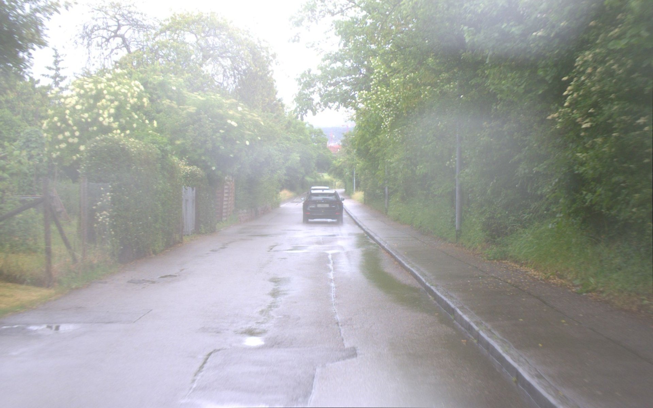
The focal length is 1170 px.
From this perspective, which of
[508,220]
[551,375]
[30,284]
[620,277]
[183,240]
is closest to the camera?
[551,375]

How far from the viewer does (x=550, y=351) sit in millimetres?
9498

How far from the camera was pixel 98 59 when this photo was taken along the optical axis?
5558cm

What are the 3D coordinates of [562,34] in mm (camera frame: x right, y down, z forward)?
(2457, -1694, 12026)

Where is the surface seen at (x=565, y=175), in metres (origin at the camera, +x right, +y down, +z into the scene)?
(3.37, -0.34, 16.33)

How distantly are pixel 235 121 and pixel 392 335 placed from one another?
26.3 meters

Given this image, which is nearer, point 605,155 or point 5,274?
point 605,155

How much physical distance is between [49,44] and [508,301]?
234 inches

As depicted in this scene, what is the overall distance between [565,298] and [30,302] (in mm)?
6442

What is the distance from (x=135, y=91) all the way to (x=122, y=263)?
714 inches

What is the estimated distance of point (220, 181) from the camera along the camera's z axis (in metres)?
37.9

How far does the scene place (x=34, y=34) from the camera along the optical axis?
41.6 ft

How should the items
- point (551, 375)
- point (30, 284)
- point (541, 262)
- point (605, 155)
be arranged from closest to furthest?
point (551, 375) → point (605, 155) → point (30, 284) → point (541, 262)

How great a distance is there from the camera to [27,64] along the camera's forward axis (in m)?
13.0

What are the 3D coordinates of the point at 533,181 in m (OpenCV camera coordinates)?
(3.76, -0.32, 20.95)

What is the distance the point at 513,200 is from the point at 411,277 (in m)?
3.16

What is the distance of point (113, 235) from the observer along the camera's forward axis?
20.3 meters

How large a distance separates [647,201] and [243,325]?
446 centimetres

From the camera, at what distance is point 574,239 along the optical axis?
1656 cm

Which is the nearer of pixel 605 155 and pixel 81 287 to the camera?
pixel 605 155

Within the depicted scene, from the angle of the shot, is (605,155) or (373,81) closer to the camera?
(605,155)

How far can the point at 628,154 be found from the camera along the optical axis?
1230cm

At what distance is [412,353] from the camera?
10.3m
